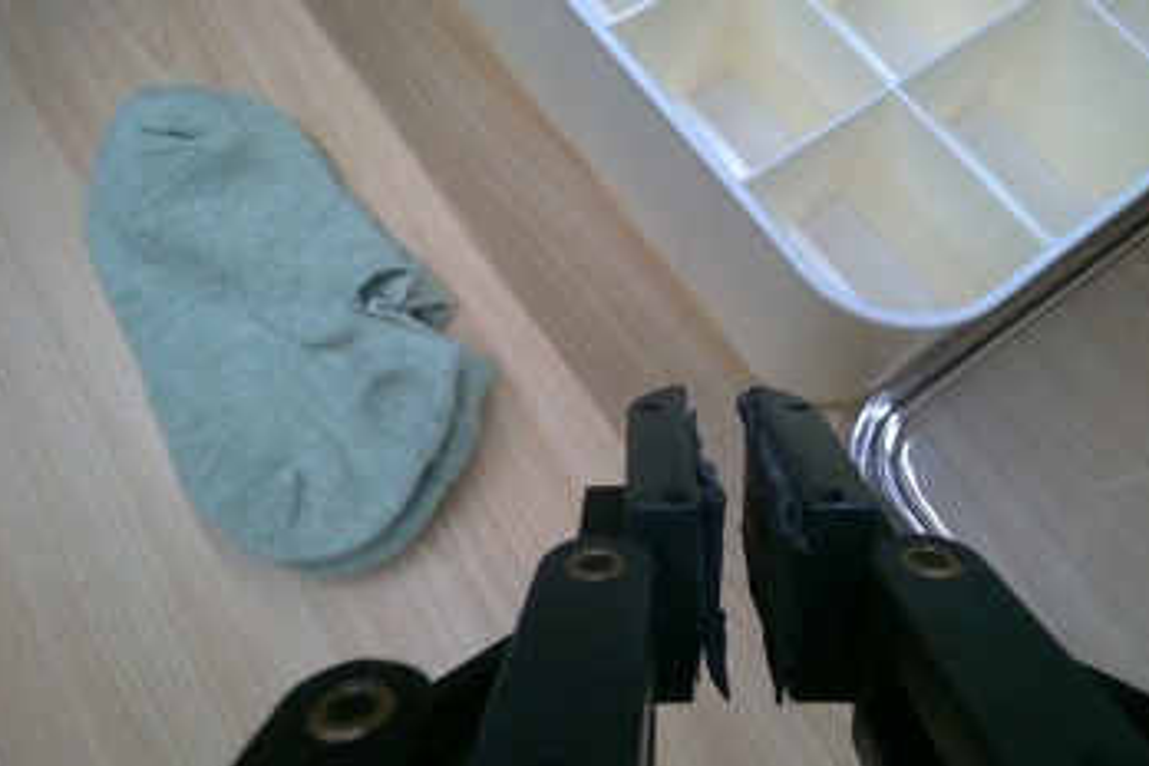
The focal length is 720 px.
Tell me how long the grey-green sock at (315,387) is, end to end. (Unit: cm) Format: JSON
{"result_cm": 14.1}
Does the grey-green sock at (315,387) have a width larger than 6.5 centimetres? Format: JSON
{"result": true}
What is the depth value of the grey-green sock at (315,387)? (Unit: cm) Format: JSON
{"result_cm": 19.8}
